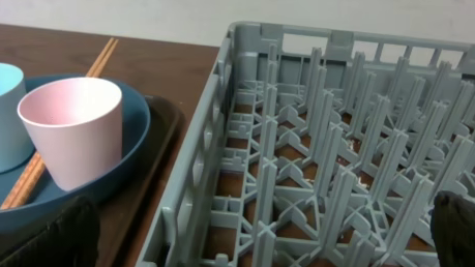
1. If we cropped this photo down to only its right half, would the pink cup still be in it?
no
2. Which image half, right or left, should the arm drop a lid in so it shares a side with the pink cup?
left
